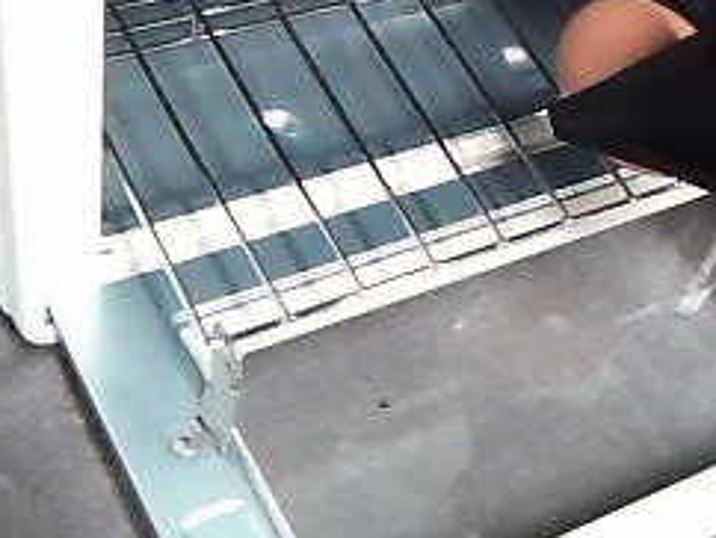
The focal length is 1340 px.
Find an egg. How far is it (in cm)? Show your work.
Position in the image: (610, 33)
Edges: (557, 61), (666, 7)
Size in the image = √((666 − 557)² + (61 − 7)²) = 122 px
True size ≈ 3.9 cm
Depth = focal length × true size / size in the image = 1340 × 3.9 / 122 = 42.8 cm
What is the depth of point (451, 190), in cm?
43.6
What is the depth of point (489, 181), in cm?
44.5
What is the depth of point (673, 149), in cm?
40.4
